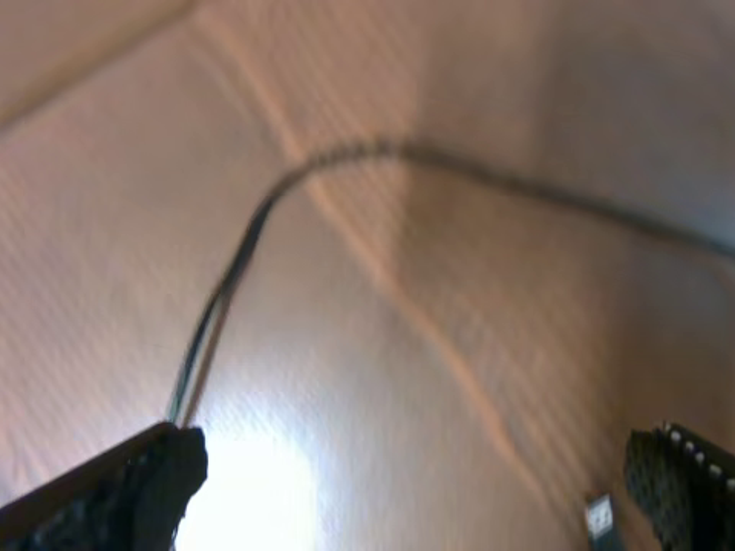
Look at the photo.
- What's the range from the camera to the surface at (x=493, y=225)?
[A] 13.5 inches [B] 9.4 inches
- [B]
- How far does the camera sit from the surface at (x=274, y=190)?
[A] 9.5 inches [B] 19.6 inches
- [A]
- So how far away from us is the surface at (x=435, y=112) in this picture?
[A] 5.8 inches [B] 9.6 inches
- [B]
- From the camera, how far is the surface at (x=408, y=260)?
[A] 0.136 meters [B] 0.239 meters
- [B]
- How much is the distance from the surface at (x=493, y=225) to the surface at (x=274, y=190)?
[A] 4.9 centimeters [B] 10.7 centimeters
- [B]
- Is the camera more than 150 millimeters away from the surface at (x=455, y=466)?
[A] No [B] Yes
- [B]
